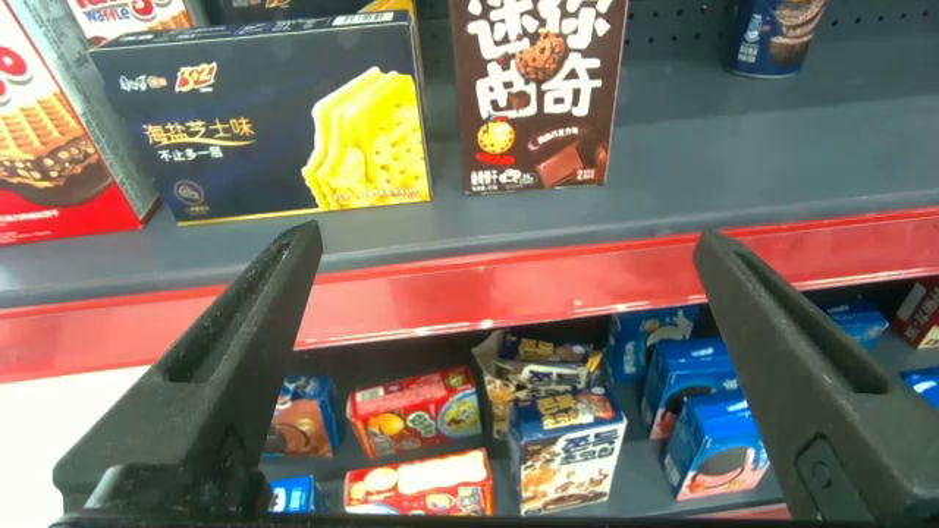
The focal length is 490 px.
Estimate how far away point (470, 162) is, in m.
0.292
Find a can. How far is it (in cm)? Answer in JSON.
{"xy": [773, 28], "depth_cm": 42.3}
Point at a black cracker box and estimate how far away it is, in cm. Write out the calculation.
Position in the image: (269, 107)
Edge pixels: (128, 132), (419, 104)
Size in pixels = √((419 − 128)² + (132 − 104)²) = 292 px
Physical size ≈ 15.8 cm
Distance = focal length × physical size / size in pixels = 490 × 15.8 / 292 = 26.5 cm
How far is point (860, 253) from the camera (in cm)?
28.1
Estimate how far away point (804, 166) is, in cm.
32.1
